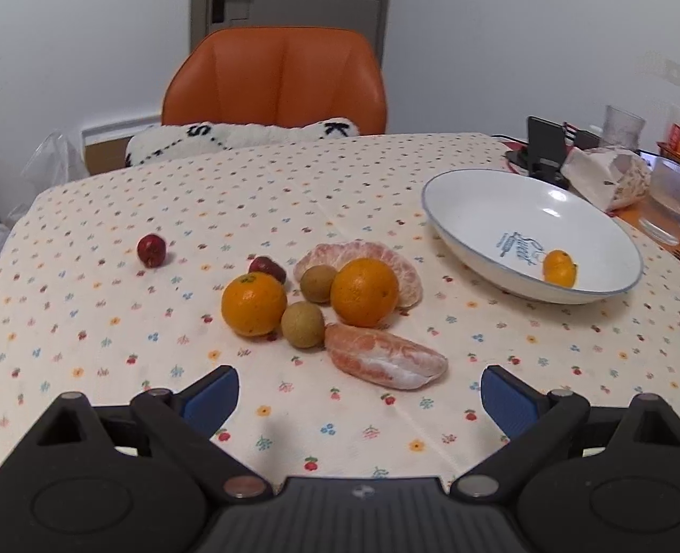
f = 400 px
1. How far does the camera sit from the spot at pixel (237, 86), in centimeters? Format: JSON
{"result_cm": 77.4}
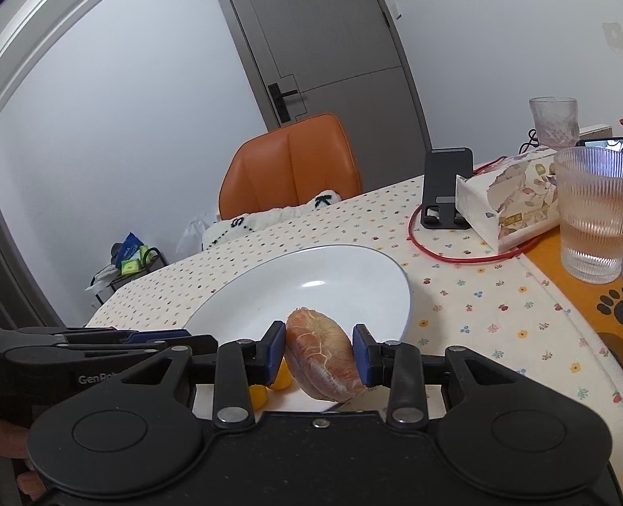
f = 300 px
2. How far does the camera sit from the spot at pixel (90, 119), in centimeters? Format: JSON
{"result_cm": 145.6}
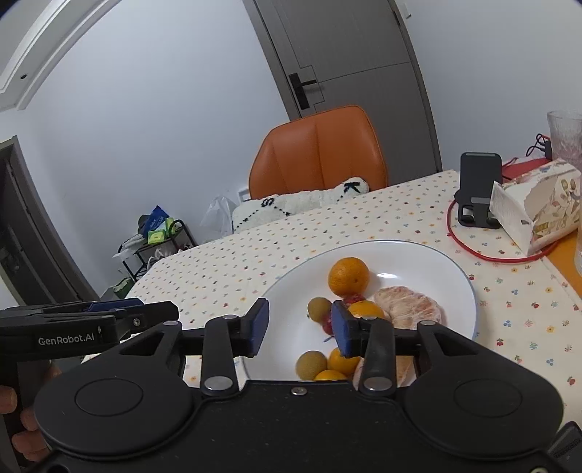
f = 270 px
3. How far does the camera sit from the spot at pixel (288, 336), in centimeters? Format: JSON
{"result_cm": 25.8}
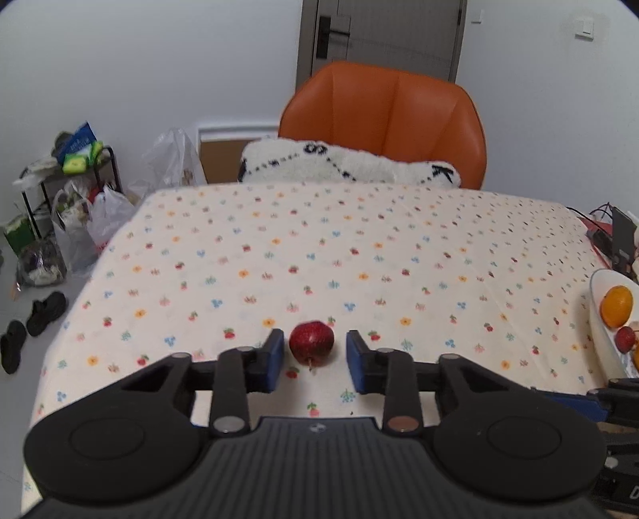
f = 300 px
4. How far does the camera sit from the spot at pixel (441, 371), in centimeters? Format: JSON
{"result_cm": 9.3}
